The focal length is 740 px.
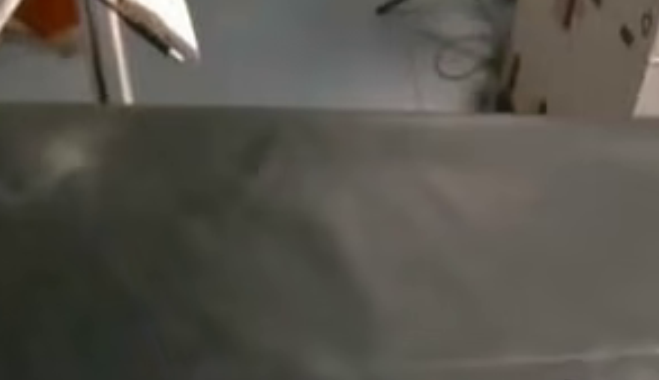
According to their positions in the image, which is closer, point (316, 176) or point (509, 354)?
point (509, 354)

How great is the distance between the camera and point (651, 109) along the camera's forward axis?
122.1 centimetres

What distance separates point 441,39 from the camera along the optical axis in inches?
86.94

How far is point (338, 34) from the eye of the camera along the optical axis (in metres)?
2.214

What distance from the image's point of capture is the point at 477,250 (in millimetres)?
318

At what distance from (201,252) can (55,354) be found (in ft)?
0.227

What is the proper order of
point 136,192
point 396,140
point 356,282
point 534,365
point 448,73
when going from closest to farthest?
point 534,365 < point 356,282 < point 136,192 < point 396,140 < point 448,73

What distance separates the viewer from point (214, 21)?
2.252 m

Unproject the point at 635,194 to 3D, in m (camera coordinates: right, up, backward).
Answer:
(0.150, -0.002, -0.348)

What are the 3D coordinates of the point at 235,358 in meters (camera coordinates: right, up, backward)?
(-0.034, -0.062, -0.273)

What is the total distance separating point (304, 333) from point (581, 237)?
0.135m

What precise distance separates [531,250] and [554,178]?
0.054 metres

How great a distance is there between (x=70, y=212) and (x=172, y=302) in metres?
0.073

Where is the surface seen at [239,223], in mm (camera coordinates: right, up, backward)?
(-38, -15, -329)

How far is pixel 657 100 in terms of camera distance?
3.957ft

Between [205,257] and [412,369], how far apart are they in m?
0.100

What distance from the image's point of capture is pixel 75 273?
1.001 feet

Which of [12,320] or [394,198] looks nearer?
[12,320]

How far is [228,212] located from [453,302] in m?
0.109

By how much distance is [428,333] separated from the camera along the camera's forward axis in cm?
28.3

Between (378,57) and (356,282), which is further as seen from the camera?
(378,57)

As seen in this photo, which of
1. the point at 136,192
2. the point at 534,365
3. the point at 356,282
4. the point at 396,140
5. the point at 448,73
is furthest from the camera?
the point at 448,73

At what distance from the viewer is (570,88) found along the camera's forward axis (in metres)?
1.492
